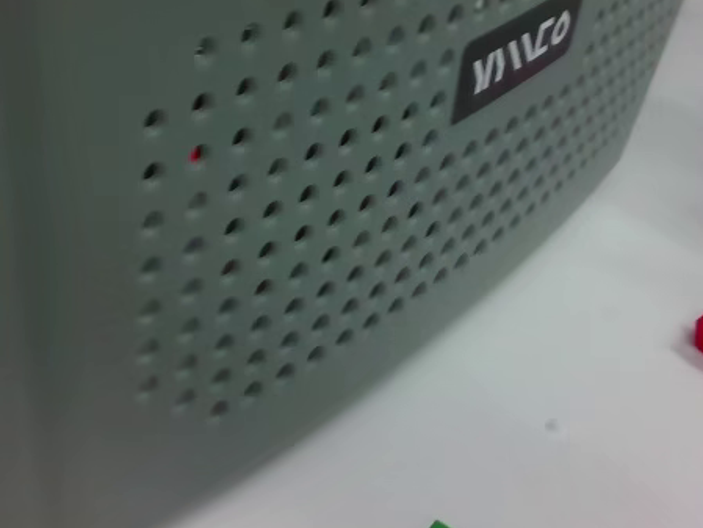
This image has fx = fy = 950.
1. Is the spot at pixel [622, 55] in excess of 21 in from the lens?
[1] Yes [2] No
2
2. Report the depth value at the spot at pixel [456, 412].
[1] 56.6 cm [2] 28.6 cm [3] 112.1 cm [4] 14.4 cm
2
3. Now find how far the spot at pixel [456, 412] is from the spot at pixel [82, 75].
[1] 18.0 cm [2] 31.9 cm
1
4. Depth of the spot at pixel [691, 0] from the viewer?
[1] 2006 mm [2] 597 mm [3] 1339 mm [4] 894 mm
2
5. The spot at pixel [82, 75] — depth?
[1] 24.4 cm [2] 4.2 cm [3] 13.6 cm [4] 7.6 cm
3
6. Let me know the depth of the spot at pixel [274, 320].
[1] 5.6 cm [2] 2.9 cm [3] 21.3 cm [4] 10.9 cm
3
